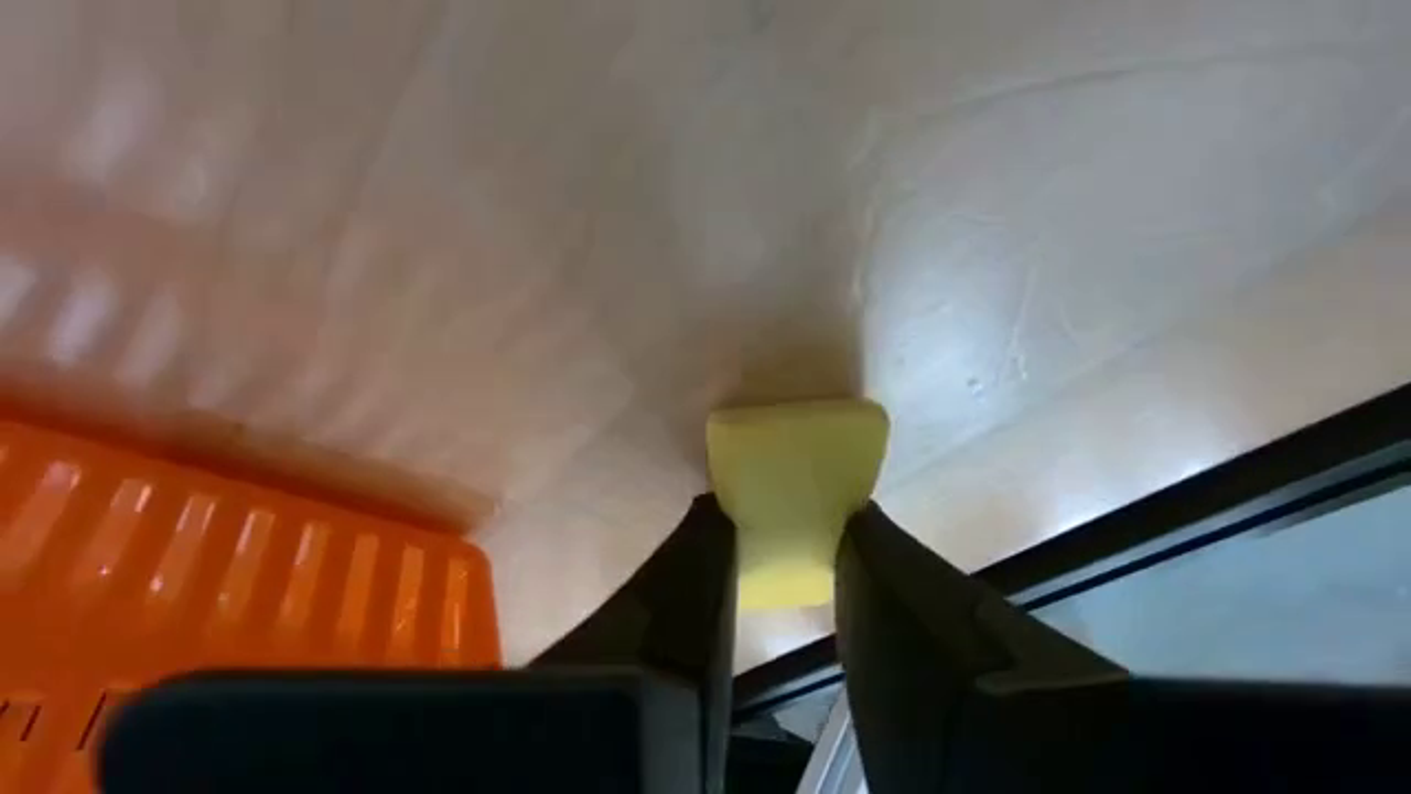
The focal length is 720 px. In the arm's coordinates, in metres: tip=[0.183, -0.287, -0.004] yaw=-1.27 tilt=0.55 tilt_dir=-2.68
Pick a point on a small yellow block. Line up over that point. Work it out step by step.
Small yellow block: at (794, 495)
Going straight down, the gripper lands at: (778, 528)
Gap right in the picture ~ 0.002 m
Gap up in the picture ~ 0.011 m
Picture right, in the arm's axes = (cos(yaw), sin(yaw)) = (cos(-1.27), sin(-1.27)) = (0.296, -0.955)
Picture up, in the arm's axes = (-sin(yaw), cos(yaw)) = (0.955, 0.296)
Move = gap right * picture right + gap up * picture up = 0.002 * (0.296, -0.955) + 0.011 * (0.955, 0.296) = (0.011, 0.001) m
Goal = tip + move = (0.183, -0.287) + (0.011, 0.001) = (0.194, -0.286) m
Distance to move = sqrt(0.011**2 + 0.001**2) = 0.011 m
Already lined up (within 0.02 m)? 0.011 < 0.02, so yes
